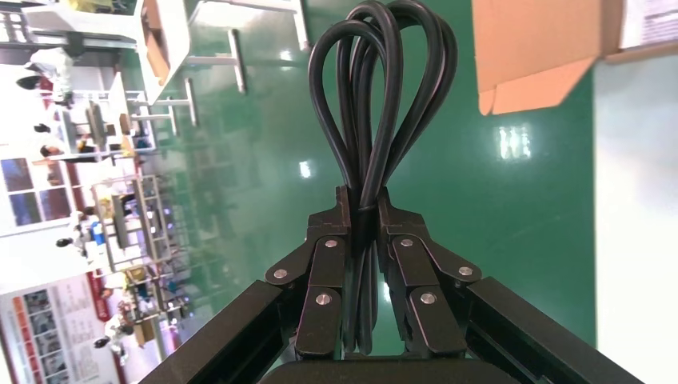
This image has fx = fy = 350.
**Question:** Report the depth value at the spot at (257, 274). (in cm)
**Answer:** ~287cm

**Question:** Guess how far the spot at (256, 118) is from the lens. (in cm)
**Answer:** ~244cm

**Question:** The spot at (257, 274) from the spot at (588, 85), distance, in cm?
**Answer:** ~252cm

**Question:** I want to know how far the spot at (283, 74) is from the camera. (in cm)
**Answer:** ~211cm

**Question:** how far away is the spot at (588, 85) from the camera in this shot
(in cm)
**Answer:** ~104cm

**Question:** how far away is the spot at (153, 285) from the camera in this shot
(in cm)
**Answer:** ~563cm

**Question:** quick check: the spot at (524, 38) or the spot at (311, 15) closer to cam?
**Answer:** The spot at (524, 38)

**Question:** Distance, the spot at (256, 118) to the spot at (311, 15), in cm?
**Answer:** ~85cm

